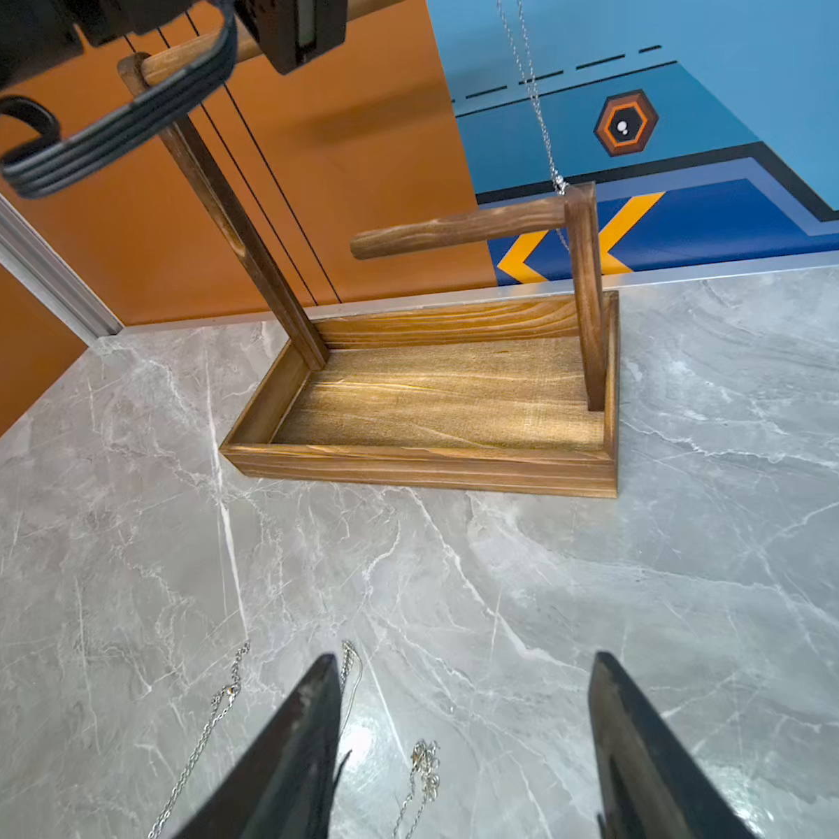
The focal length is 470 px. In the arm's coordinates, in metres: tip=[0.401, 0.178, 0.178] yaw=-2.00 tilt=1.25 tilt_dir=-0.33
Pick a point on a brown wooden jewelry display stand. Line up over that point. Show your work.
Brown wooden jewelry display stand: at (463, 397)
Spot straight below the gripper: (572, 802)
Offset right in the picture ≈ -0.053 m
Offset up in the picture ≈ 0.248 m
Picture right, in the arm's axes = (cos(yaw), sin(yaw)) = (cos(-2.00), sin(-2.00)) = (-0.416, -0.909)
Picture up, in the arm's axes = (-sin(yaw), cos(yaw)) = (0.909, -0.416)
Move = offset right × picture right + offset up × picture up = -0.053 × (-0.416, -0.909) + 0.248 × (0.909, -0.416) = (0.247, -0.055) m
Goal = tip + move = (0.401, 0.178) + (0.247, -0.055) = (0.648, 0.123) m
Length of the move = √(0.247² + (-0.055)²) = 0.253 m
Already lined up (within 0.02 m)? 0.253 ≥ 0.02, so no
